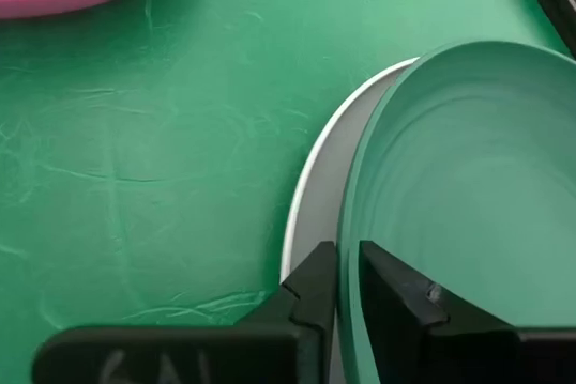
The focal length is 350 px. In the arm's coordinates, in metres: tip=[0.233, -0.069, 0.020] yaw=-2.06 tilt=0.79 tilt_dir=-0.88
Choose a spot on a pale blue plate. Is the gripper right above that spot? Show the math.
Pale blue plate: pixel (313, 218)
Going straight down, the gripper lands at: (306, 268)
Offset right in the image ≈ -0.001 m
Offset up in the image ≈ 0.019 m
Image right, in the arm's axes = (cos(yaw), sin(yaw)) = (cos(-2.06), sin(-2.06)) = (-0.470, -0.883)
Image up, in the arm's axes = (-sin(yaw), cos(yaw)) = (0.883, -0.470)
Move = offset right × image right + offset up × image up = -0.001 × (-0.470, -0.883) + 0.019 × (0.883, -0.470) = (0.017, -0.008) m
Goal = tip + move = (0.233, -0.069) + (0.017, -0.008) = (0.250, -0.077) m
Distance to move = √(0.017² + (-0.008)²) = 0.019 m
Lined up (within 0.02 m)? 0.019 < 0.02, so yes
